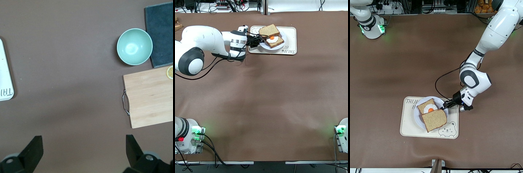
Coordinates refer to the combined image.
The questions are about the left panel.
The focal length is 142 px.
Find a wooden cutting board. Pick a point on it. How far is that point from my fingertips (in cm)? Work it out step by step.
Where the fingertips would meet: pixel (84, 137), depth ≈ 16.4 cm
Wooden cutting board: pixel (158, 98), depth ≈ 59.1 cm
Forward = object depth - fingertip depth = 59.1 - 16.4 = 42.7 cm
Right of the fingertips ≈ 28.3 cm
Down from the fingertips ≈ -0.8 cm
Straight-line distance = √(forward² + right² + down²) = √(42.7² + 28.3² + (-0.8)²) = 51.2 cm
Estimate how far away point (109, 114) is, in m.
0.611
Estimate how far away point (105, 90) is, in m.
0.598
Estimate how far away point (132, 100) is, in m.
0.593
